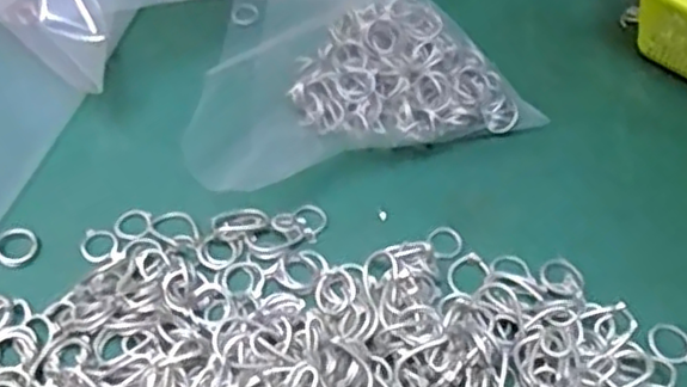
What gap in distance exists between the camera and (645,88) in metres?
0.49

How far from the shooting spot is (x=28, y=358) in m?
0.37

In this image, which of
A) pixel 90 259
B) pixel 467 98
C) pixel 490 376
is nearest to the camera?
pixel 490 376

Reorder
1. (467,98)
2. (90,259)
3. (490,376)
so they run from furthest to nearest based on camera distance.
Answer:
(467,98) > (90,259) > (490,376)

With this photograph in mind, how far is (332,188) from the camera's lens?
43.7cm

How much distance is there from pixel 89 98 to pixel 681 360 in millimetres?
342

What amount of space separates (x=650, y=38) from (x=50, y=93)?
36.8 cm

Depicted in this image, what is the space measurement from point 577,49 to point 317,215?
8.06 inches

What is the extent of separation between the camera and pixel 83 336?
14.59 inches

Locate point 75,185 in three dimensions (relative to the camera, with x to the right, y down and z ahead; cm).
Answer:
(-14.5, -0.4, 43.5)

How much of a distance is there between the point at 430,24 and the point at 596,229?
14.8 centimetres

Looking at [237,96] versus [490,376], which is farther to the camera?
[237,96]

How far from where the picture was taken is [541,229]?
435 mm

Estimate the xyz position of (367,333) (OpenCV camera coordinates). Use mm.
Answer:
(11, 64, 370)

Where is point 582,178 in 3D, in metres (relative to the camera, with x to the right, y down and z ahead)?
(0.134, -0.008, 0.450)

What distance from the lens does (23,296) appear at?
39.4 cm

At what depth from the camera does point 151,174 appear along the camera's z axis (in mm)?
434

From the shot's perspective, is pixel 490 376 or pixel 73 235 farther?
pixel 73 235

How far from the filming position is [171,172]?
43.3cm

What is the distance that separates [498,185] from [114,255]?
209 millimetres

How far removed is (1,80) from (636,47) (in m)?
0.39

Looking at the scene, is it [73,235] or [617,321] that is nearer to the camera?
[617,321]

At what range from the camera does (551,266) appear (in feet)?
1.35
